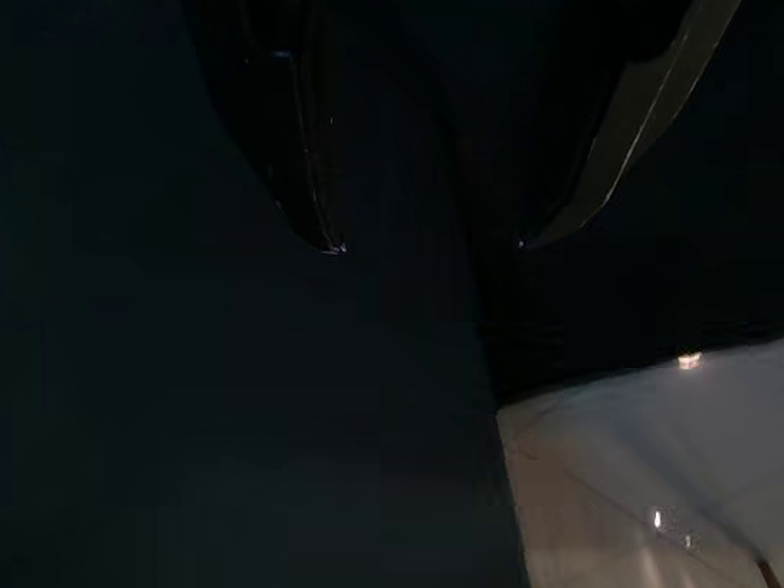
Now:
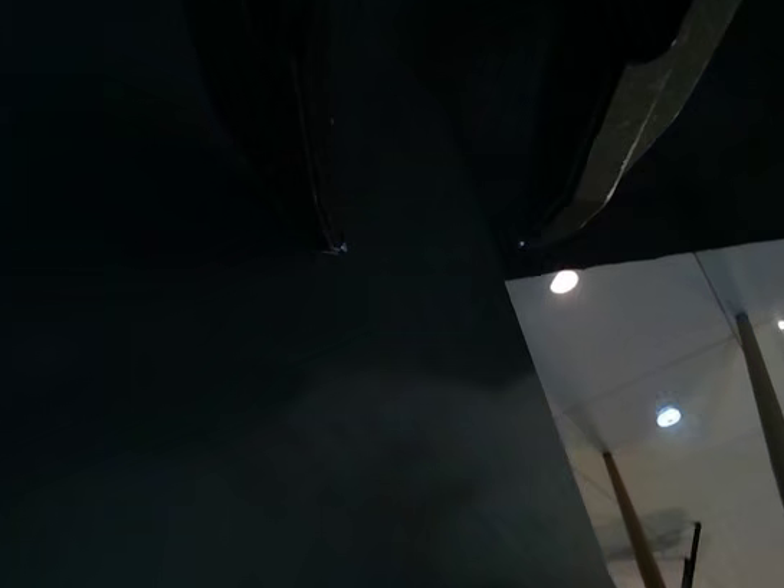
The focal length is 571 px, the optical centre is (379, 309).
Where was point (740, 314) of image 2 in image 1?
out of view
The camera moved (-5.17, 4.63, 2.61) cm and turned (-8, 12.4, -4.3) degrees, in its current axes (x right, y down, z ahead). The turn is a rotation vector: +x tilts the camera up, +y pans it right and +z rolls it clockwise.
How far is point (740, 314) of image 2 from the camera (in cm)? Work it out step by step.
Same point in image 1: out of view, so can't triangulate
Depth by eye ~ 104.6 cm
